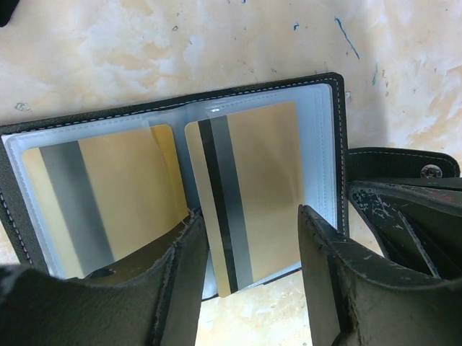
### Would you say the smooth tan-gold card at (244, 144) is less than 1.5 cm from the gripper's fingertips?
no

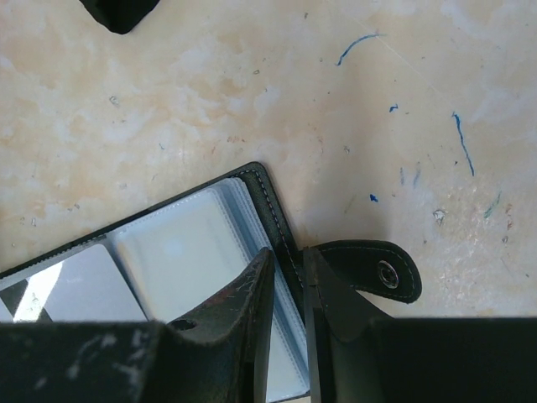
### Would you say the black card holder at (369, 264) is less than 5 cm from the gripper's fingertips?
yes

